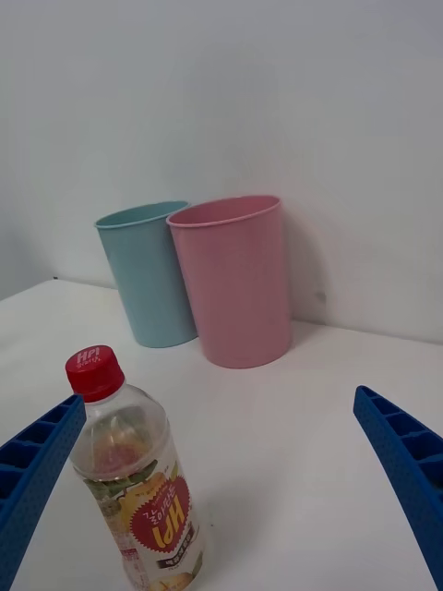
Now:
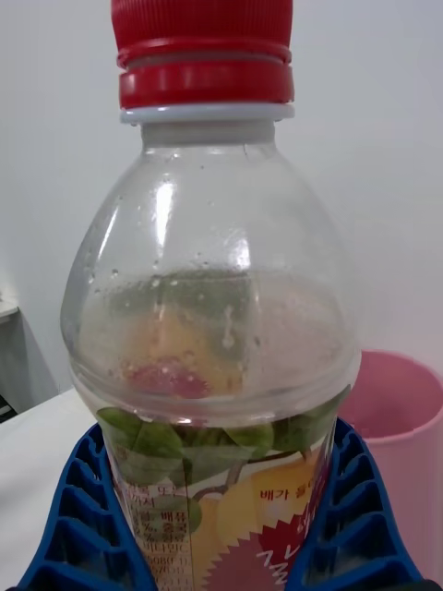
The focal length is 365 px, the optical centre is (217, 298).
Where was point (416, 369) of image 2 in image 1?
[269, 196]
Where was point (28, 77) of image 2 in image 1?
out of view
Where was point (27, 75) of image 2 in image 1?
out of view
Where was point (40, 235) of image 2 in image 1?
out of view
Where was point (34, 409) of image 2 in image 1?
out of view
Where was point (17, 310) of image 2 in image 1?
out of view
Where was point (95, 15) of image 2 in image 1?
out of view
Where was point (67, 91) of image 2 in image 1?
out of view
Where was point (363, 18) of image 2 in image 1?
out of view
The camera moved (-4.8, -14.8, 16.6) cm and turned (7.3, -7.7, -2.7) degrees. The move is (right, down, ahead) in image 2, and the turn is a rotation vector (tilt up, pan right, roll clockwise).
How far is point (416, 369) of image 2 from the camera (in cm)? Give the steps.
In image 1: (269, 196)
Lens distortion: small
Corrected for the turn = (269, 196) rotated by (-7.3, 7.7, 2.7) degrees = (322, 246)
Disparity in y = 246 - 369 = -123 px
Pixels from centre = 246 - 298 = -52 px
Depth = (focal length * move down - pixels from centre * move ahead) / disparity = (365 * (-14.8) - (-52) * 16.6) / (-123) = (-5402 - (-863.2)) / (-123) = -4538.8 / (-123) = 36.9 cm
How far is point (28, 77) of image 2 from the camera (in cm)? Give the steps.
In image 1: out of view, so can't triangulate
Depth by eye ≈ 78.5 cm
